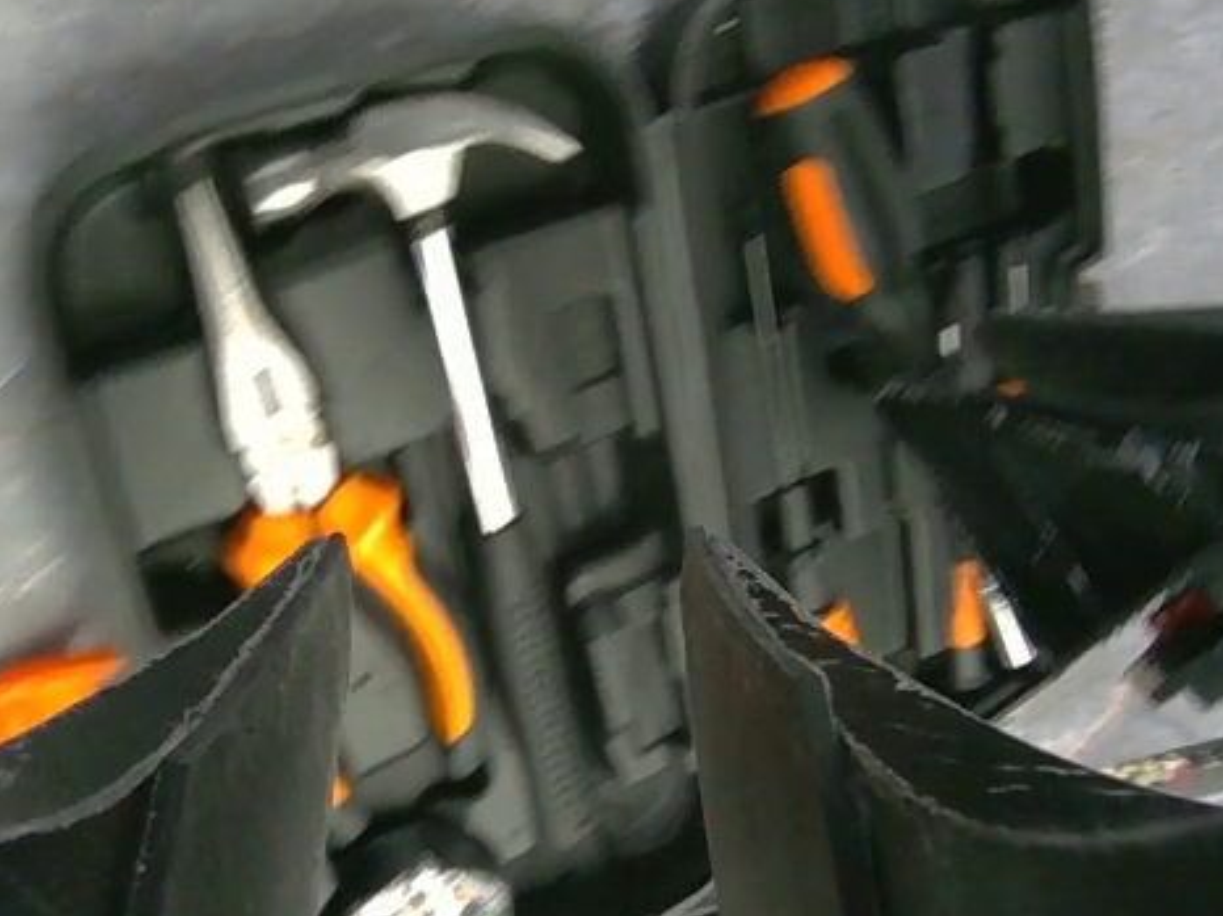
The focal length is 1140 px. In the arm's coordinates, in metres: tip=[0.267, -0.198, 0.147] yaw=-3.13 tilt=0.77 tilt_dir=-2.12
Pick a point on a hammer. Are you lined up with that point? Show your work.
Hammer: pixel (431, 237)
Spot straight below the gripper: (283, 396)
Error right in the image: about 0.035 m
Error up in the image: about 0.033 m
Image right, in the arm's axes = (cos(yaw), sin(yaw)) = (cos(-3.13), sin(-3.13)) = (-1.000, -0.012)
Image up, in the arm's axes = (-sin(yaw), cos(yaw)) = (0.012, -1.000)
Move = error right * image right + error up * image up = 0.035 * (-1.000, -0.012) + 0.033 * (0.012, -1.000) = (-0.035, -0.033) m
Goal = tip + move = (0.267, -0.198) + (-0.035, -0.033) = (0.232, -0.231) m
Distance to move = sqrt((-0.035)^2 + (-0.033)^2) = 0.048 m
Lined up (within 0.02 m)? 0.048 >= 0.02, so no
